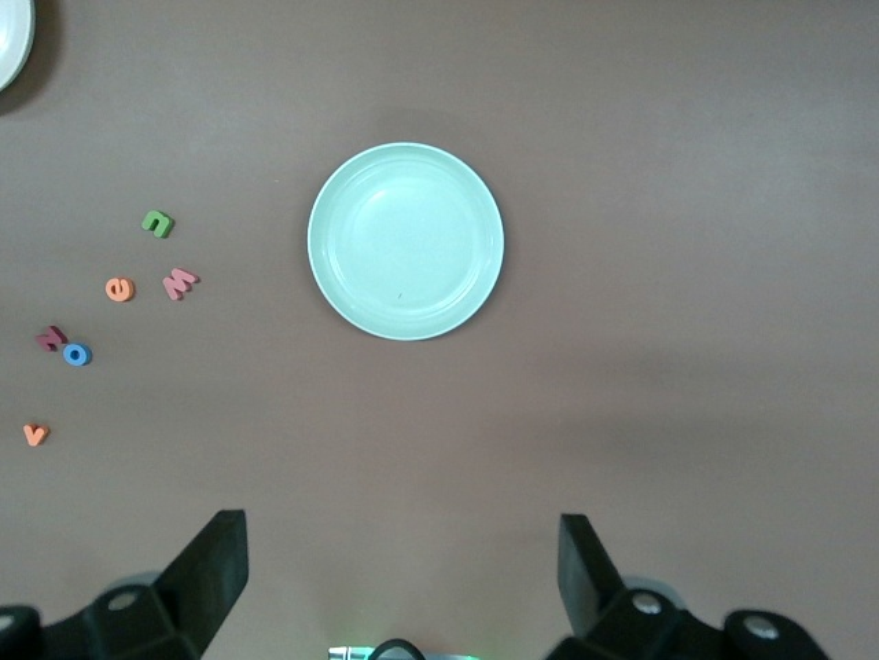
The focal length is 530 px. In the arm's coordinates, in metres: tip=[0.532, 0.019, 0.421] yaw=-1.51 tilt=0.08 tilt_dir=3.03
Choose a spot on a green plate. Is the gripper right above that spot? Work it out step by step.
Green plate: at (405, 241)
Going straight down, the gripper lands at: (434, 314)
Error right in the image ≈ -0.029 m
Error up in the image ≈ 0.078 m
Image right, in the arm's axes = (cos(yaw), sin(yaw)) = (cos(-1.51), sin(-1.51)) = (0.061, -0.998)
Image up, in the arm's axes = (-sin(yaw), cos(yaw)) = (0.998, 0.061)
Move = error right * image right + error up * image up = -0.029 * (0.061, -0.998) + 0.078 * (0.998, 0.061) = (0.076, 0.034) m
Target = tip + move = (0.532, 0.019) + (0.076, 0.034) = (0.608, 0.053) m
Length of the move = sqrt(0.076^2 + 0.034^2) = 0.083 m
Lined up (within 0.02 m)? 0.083 >= 0.02, so no
